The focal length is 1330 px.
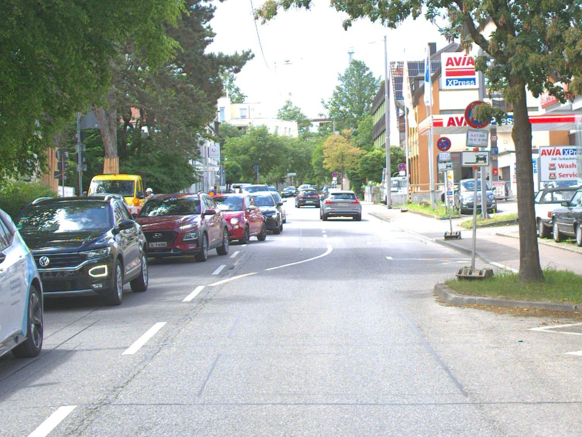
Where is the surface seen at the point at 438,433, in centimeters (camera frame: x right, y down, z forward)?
(92, 133, 830)

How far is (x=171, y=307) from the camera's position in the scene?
1713 cm

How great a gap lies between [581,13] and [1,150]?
26367 millimetres

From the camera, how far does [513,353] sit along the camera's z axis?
12.1 m

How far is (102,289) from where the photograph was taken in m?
18.2

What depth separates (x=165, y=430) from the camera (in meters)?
8.26

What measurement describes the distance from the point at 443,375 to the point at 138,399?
2.62 metres

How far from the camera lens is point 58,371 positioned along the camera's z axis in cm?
1117

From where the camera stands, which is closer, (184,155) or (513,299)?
(513,299)

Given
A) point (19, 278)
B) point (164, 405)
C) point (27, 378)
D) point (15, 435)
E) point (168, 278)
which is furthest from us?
point (168, 278)

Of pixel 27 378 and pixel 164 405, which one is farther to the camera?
pixel 27 378

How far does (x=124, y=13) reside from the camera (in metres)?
34.6

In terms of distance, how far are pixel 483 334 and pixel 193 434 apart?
20.1 feet

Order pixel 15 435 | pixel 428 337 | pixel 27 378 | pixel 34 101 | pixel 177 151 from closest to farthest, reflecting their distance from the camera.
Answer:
pixel 15 435
pixel 27 378
pixel 428 337
pixel 34 101
pixel 177 151

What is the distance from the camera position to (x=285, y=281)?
21882mm

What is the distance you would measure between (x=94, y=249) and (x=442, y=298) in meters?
4.79

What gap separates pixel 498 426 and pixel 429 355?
359cm

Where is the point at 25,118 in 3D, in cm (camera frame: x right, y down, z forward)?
(-699, -261, 3520)

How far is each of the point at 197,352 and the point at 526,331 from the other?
3878mm

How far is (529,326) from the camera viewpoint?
14.5 meters

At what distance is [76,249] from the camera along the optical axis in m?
18.1

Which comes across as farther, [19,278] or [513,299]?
[513,299]

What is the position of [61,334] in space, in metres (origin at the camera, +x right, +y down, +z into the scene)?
(-2.51, 1.25, 14.59)
